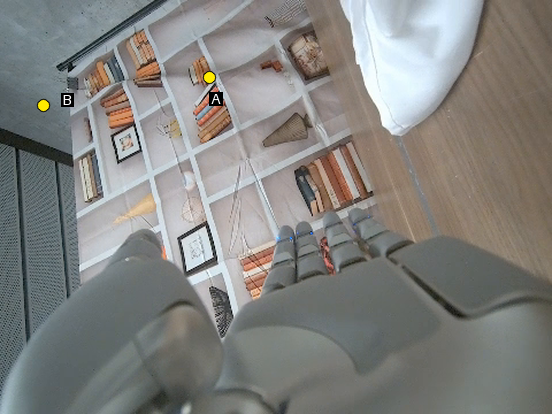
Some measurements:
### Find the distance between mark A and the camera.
78.2 cm

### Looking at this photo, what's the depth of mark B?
124.7 cm

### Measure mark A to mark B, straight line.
104.2 cm

